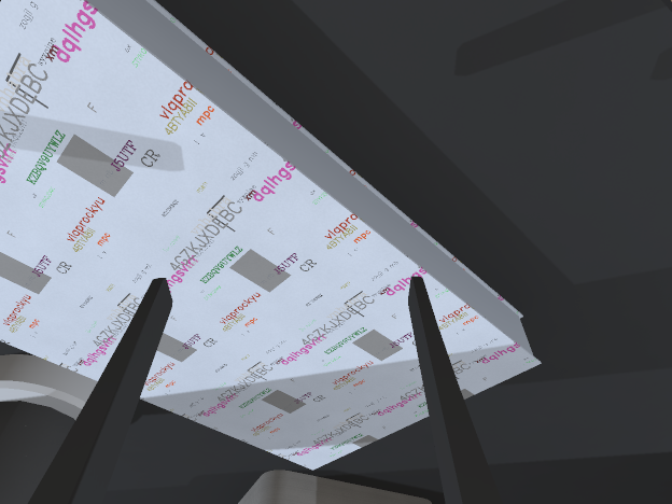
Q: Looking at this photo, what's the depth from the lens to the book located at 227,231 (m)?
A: 0.167 meters
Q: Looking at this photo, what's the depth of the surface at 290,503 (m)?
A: 0.348 meters
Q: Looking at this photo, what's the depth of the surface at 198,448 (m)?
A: 0.342 meters
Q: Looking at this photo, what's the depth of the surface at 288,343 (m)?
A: 0.210 meters
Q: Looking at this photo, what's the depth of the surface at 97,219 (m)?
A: 0.164 meters
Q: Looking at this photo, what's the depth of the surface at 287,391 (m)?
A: 0.236 meters
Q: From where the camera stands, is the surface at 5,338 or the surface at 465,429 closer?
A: the surface at 465,429
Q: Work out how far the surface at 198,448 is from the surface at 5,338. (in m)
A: 0.175 meters
